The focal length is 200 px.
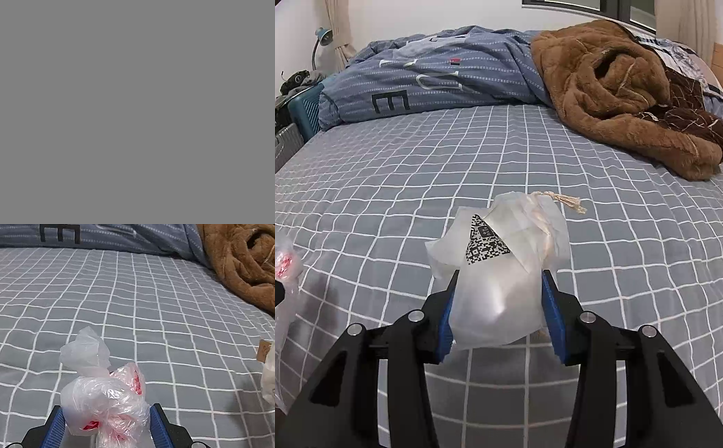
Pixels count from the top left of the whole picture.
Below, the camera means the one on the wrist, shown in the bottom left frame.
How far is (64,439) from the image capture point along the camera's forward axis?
0.560ft

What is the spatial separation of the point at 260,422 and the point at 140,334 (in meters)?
0.233

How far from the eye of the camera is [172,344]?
31.9 centimetres

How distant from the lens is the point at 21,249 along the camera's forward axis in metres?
0.637

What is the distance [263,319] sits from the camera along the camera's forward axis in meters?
0.503

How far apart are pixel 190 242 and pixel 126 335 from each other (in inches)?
22.49

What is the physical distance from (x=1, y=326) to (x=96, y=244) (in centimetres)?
50.4

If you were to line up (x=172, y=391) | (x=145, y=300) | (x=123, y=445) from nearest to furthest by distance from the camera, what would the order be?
1. (x=123, y=445)
2. (x=172, y=391)
3. (x=145, y=300)

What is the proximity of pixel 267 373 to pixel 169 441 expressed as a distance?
169 millimetres

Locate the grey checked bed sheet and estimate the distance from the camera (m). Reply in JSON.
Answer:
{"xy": [10, 331], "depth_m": 0.273}

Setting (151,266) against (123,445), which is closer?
(123,445)

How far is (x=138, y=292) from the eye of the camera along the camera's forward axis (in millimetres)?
454

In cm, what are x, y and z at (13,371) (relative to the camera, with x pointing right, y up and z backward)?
(-15.8, -4.3, -22.1)

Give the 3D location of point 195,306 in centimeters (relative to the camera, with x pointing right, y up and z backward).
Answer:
(13.7, 7.1, -45.7)

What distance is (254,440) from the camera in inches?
8.15

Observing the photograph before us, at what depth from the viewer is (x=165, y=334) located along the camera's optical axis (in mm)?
337

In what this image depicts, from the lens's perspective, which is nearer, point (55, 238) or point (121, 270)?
point (121, 270)

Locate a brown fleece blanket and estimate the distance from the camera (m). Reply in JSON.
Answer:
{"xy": [258, 258], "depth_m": 0.586}

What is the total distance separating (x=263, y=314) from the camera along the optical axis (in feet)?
1.762
